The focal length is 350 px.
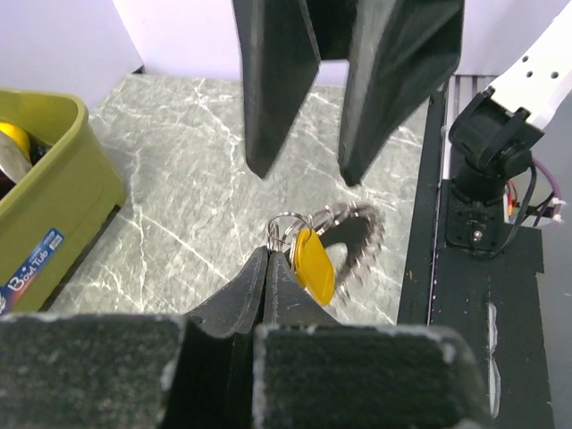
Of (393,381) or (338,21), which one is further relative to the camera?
(338,21)

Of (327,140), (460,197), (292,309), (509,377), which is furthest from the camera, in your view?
(327,140)

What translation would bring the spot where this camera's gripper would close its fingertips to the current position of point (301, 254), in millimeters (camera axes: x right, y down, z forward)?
(13, -1, 4)

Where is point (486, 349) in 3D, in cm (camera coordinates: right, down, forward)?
(22.0, 14.4, 37.8)

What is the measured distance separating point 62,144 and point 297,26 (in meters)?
0.406

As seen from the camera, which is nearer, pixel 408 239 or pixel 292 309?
pixel 292 309

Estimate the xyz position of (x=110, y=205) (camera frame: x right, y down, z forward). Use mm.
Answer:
(-277, -18, 552)

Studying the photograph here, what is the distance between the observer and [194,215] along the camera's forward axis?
0.552 m

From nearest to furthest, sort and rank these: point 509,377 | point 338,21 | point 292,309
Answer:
point 292,309 → point 338,21 → point 509,377

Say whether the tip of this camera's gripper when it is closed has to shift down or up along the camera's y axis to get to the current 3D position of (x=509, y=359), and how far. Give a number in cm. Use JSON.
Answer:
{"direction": "down", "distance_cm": 13.4}

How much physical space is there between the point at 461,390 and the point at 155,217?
22.74 inches

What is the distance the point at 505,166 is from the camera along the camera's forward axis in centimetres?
38.8

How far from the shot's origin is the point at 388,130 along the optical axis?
0.128 m

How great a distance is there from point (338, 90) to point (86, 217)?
506mm

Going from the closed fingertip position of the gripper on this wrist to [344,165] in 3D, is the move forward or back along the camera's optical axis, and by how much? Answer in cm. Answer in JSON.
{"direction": "back", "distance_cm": 3.5}

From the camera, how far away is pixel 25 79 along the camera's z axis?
2.097 feet

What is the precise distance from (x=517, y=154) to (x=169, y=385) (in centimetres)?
43.9

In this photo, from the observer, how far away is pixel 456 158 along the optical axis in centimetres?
54.0

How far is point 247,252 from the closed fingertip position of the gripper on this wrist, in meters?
0.354

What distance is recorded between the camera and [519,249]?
0.438 meters

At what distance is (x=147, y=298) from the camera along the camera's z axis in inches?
18.73

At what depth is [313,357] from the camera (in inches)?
1.25

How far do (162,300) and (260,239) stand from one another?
0.157 m

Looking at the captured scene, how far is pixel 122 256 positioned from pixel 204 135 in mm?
275

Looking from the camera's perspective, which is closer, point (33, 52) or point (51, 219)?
point (51, 219)

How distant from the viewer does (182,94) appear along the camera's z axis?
0.764 meters

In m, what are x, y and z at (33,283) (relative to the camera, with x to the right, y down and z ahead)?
(-0.322, 0.086, 0.443)
